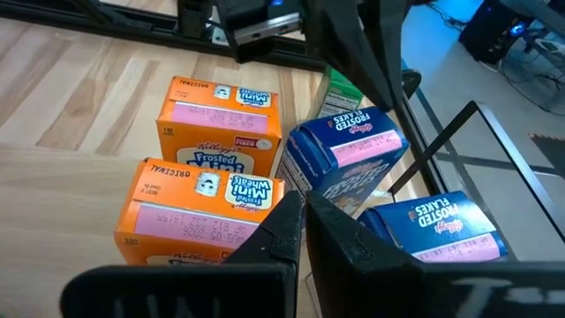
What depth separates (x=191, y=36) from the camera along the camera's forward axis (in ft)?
1.59

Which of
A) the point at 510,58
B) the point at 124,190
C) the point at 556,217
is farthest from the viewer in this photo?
the point at 510,58

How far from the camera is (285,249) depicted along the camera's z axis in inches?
2.52

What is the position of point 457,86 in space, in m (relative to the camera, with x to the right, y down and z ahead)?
(1.542, -0.621, 2.482)

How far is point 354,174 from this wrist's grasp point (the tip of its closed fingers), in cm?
8.7

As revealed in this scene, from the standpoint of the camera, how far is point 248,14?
0.18 m

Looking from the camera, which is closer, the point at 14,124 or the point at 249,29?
the point at 249,29

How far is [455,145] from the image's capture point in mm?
1997

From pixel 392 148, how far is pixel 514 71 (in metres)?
3.75

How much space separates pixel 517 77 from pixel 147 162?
3774mm

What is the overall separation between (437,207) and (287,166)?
9.4cm

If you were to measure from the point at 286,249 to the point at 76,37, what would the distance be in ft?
1.80

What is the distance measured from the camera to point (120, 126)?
1.175 ft

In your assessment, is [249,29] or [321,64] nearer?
[249,29]

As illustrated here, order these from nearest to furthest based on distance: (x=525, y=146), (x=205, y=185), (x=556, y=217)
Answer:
(x=205, y=185), (x=556, y=217), (x=525, y=146)

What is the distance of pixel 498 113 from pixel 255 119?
2817 mm

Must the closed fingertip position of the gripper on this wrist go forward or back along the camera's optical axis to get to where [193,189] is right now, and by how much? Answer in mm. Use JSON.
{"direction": "forward", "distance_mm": 21}

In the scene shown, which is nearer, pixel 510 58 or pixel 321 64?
pixel 321 64

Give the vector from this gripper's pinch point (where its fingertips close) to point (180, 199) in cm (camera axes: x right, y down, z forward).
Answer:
(-5.4, 0.0, 1.7)

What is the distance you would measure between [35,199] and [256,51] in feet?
0.72

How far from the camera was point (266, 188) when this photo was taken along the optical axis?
14.1 cm

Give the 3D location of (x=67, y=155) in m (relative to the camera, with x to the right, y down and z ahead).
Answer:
(-0.199, -0.001, 0.266)

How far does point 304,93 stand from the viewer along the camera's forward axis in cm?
48.5

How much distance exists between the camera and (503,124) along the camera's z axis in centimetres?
222.4

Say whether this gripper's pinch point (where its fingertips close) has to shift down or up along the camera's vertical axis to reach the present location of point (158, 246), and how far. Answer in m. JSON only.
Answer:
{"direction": "down", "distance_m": 0.019}

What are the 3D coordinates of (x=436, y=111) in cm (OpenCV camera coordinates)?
(116.7, -34.2, 213.9)

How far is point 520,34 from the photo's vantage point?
272.1cm
